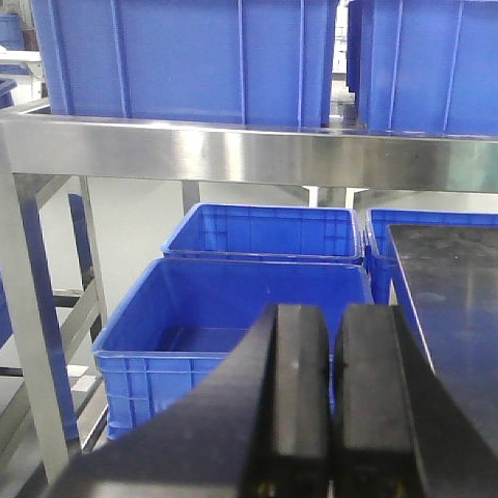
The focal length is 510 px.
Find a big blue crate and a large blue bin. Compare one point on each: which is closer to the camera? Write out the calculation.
Big blue crate: at (224, 61), depth ~ 57.2 cm
Large blue bin: at (374, 261), depth ~ 112.7 cm
Comparison: 57.2 < 112.7
Closer to the camera: big blue crate
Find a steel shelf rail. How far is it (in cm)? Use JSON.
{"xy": [42, 145], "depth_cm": 54.9}
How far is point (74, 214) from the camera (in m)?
1.327
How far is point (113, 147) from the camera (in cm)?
55.2
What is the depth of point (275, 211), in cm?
137.4
